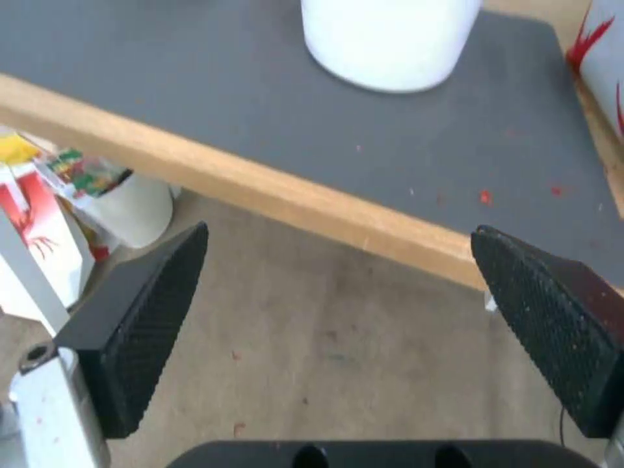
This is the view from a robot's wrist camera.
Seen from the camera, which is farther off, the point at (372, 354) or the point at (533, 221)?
point at (372, 354)
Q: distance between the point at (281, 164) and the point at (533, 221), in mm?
207
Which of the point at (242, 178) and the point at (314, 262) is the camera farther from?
point at (314, 262)
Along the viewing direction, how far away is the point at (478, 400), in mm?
940
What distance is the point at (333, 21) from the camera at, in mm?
315
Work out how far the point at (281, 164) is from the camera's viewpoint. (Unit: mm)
272
